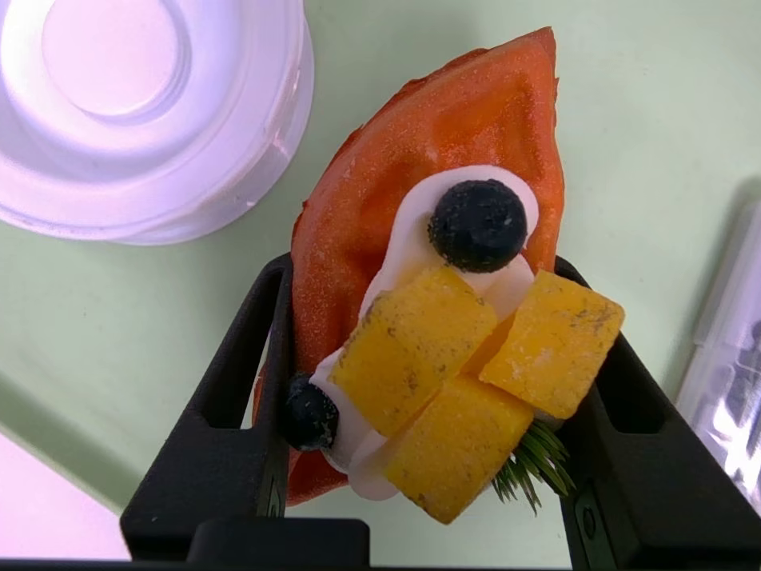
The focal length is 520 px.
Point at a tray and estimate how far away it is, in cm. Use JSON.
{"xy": [61, 333], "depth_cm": 16.5}
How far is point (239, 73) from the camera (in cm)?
12.7
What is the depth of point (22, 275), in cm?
16.4
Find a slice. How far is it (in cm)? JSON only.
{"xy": [544, 365], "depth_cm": 8.1}
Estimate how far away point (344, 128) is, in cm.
16.1
